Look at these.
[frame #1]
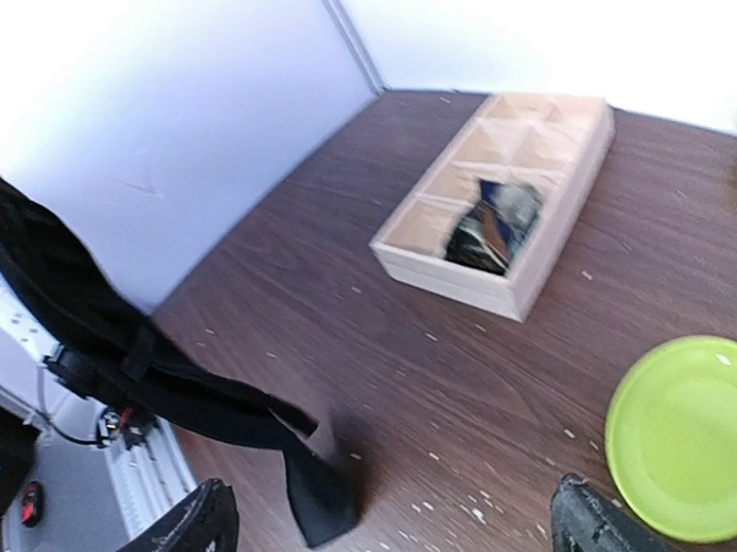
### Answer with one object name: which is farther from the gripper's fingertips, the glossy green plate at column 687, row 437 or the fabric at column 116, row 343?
glossy green plate

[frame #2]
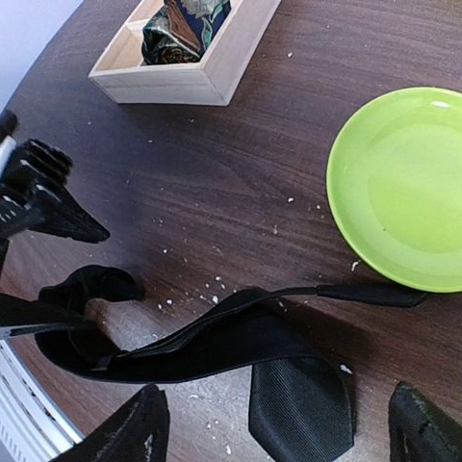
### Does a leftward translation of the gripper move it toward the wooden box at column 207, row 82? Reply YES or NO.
YES

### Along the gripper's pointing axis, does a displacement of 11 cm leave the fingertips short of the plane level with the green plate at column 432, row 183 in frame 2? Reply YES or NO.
YES

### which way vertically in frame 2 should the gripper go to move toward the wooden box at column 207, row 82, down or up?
up

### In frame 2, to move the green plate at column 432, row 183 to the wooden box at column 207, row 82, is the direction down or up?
up

